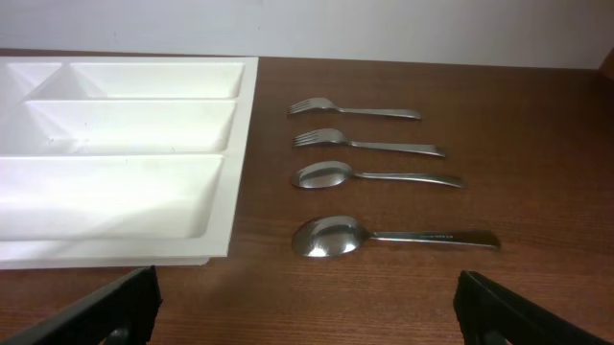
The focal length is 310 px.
30 cm forward along the gripper axis — would that still leave it short of the metal utensil at (329, 236)? True or false? Answer: false
what sideways move puts the gripper in line with the metal utensil at (329, 236)? Answer: 2.1 cm right
